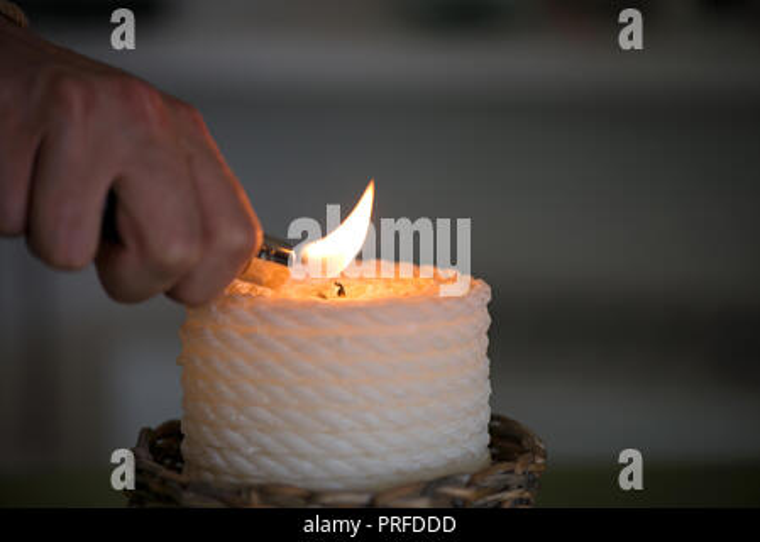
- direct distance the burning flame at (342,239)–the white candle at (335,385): 7.7 cm
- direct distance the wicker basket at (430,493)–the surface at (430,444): 2.5 cm
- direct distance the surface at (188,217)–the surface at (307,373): 6.7 cm
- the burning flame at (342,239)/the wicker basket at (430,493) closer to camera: the wicker basket
